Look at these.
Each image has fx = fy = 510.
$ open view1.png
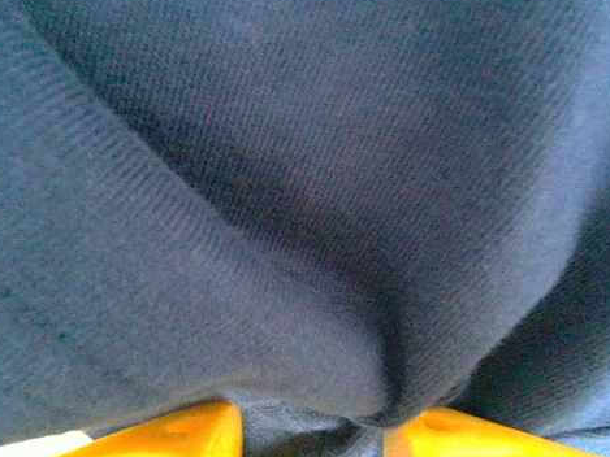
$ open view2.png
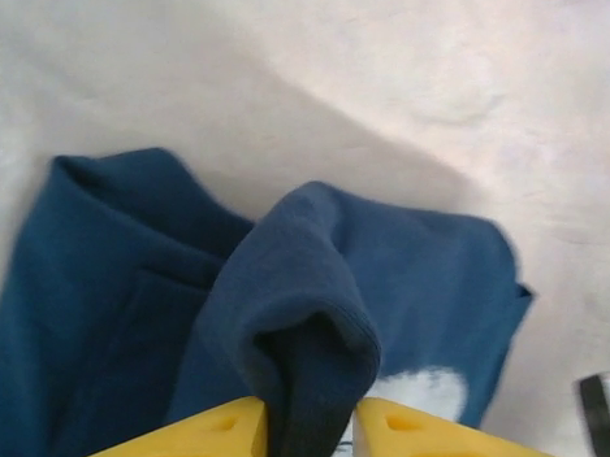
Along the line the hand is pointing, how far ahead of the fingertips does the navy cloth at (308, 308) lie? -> 1.0 cm
